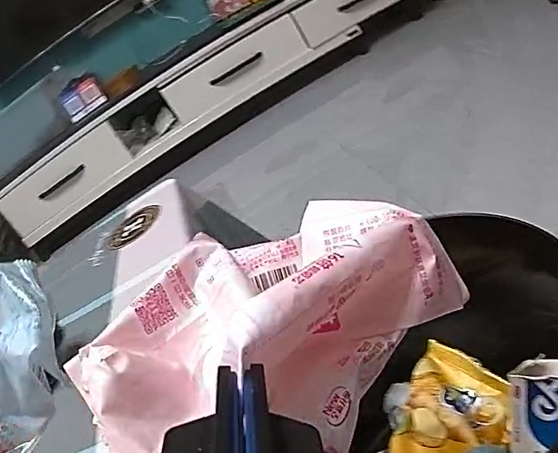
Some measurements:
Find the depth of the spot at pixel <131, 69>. 190.5 cm
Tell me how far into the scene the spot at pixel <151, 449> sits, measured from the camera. 12.3 cm
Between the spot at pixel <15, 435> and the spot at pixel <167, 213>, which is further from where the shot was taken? the spot at pixel <167, 213>
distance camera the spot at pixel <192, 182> 189.2 cm
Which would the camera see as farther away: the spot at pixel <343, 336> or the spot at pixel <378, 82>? the spot at pixel <378, 82>
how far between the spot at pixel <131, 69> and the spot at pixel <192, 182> 53.0 cm
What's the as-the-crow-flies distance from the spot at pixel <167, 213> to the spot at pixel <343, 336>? 48.4 cm
